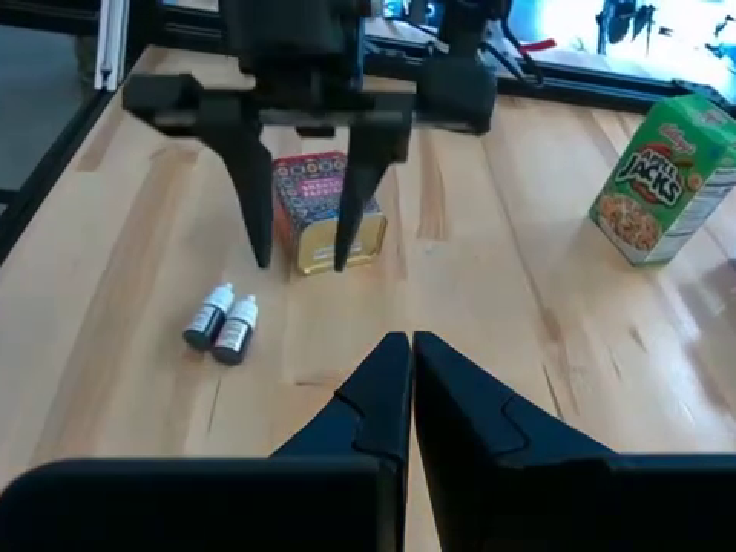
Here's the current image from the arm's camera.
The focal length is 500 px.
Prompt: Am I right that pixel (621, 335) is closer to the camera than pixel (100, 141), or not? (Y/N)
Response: Y

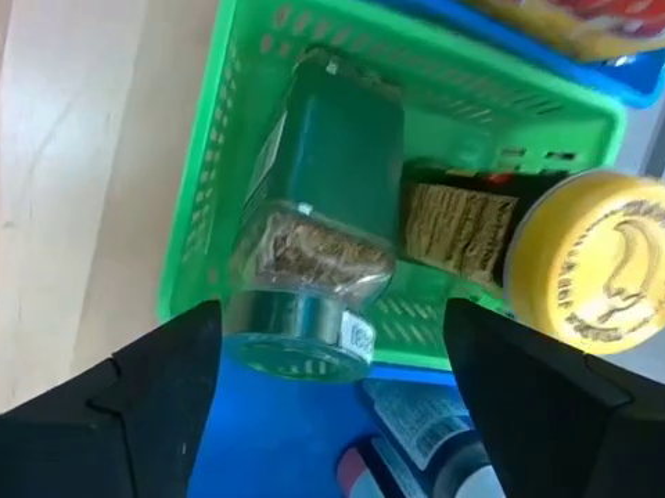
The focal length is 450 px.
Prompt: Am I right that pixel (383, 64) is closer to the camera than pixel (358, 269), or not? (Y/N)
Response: N

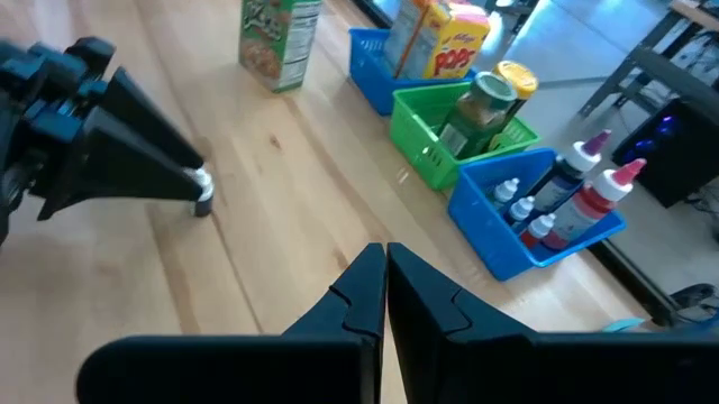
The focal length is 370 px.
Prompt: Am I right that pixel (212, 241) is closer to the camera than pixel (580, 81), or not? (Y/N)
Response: Y

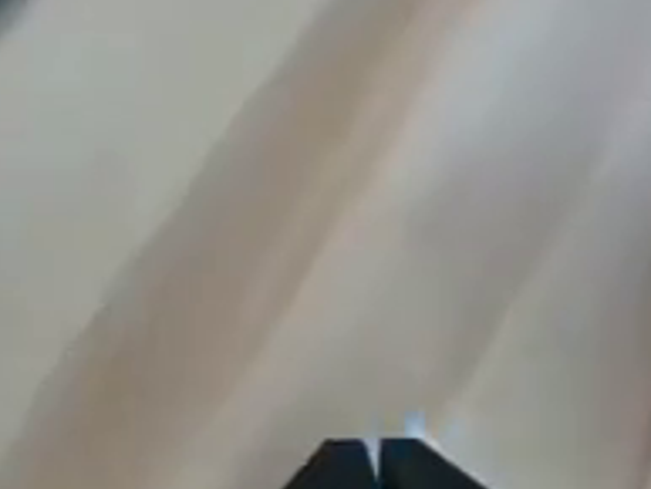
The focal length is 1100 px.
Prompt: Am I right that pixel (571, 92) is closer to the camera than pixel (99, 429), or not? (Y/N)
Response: N

